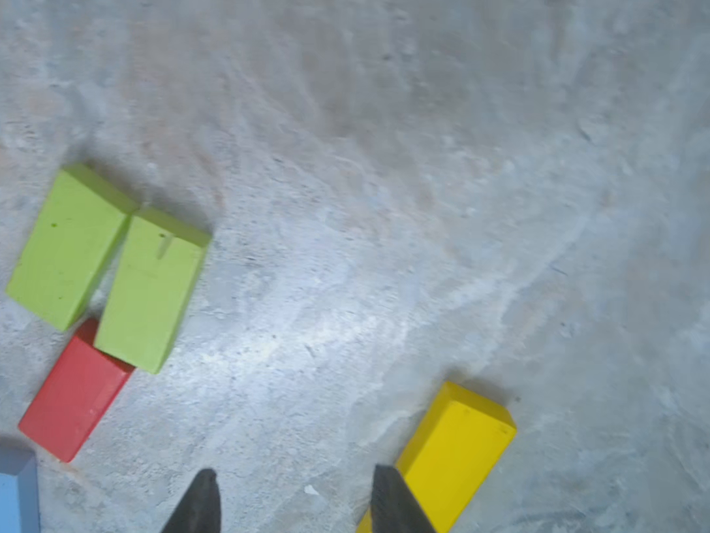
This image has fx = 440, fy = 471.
Query: In a mirrored copy of this image, which would be further right, the lone yellow block at 440,471 or the red block at 75,391?
A) the red block
B) the lone yellow block
Result: A) the red block
Query: For the red block at 75,391 to have a smaller x coordinate than the lone yellow block at 440,471, which way must the x-axis increase across the image: left or right?
A) right
B) left
Result: A) right
Query: Does dragging the lime-green blocks at 67,249 rightward take it away from the middle of the image?
A) no
B) yes
Result: A) no
Query: Would tapping the lime-green blocks at 67,249 from the left move it closer to the middle of the image?
A) yes
B) no
Result: A) yes
